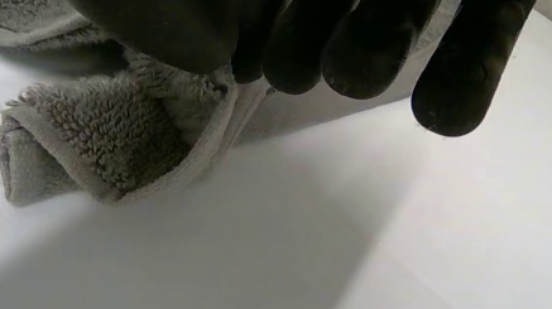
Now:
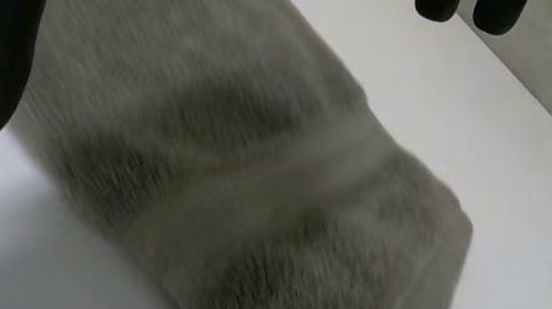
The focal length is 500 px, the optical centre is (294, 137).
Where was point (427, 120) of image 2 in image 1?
[522, 93]
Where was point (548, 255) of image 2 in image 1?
out of view
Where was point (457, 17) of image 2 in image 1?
out of view
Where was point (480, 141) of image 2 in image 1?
out of view
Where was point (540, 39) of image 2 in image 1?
out of view
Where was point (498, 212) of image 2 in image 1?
out of view
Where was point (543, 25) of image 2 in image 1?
out of view
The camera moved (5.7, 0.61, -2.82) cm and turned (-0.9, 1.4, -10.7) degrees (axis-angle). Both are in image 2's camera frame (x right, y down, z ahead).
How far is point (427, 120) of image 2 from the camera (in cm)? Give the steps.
Same point in image 1: (522, 93)
Lens distortion: small
Without the rotation = (522, 93) rotated by (0.9, -1.4, 10.7) degrees = (513, 127)
Disparity in x = 513 − 427 = 86 px
Pixels from centre = 513 − 294 = 219 px
Depth = (focal length × move right − pixels from centre × move ahead) ÷ disparity = (500 × 5.7 − 219 × (-2.82)) ÷ 86 = (2850 − (-617.58)) ÷ 86 = 3467.58 ÷ 86 = 40.3 cm
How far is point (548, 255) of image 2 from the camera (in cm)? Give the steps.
Same point in image 1: out of view, so can't triangulate
Depth by eye ≈ 37.7 cm
